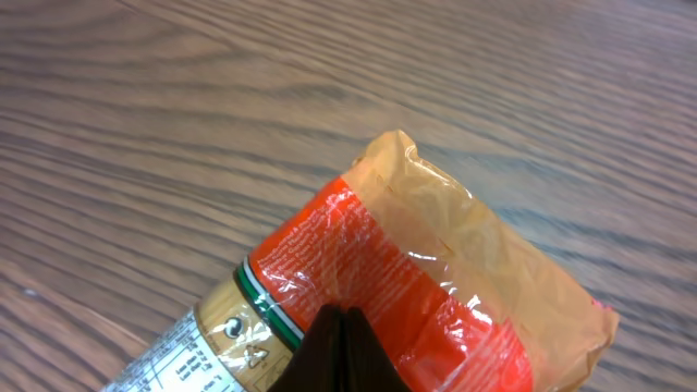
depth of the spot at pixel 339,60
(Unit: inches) around 5.8 inches
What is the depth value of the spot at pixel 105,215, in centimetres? around 13.7 centimetres
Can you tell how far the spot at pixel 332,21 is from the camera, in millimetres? around 153 millimetres
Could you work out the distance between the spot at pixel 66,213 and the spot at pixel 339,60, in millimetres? around 126 millimetres
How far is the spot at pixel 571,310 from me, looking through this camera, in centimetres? around 10.5 centimetres
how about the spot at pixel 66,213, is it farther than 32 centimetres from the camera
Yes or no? no
